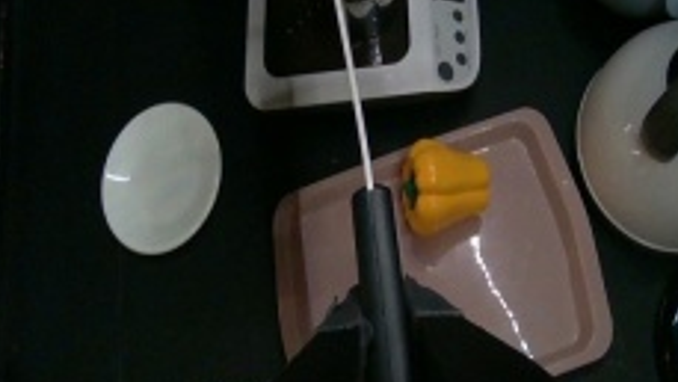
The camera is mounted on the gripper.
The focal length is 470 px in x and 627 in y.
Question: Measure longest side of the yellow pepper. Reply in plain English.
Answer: The object referred to as the yellow pepper is roughly 60 millimeters long.

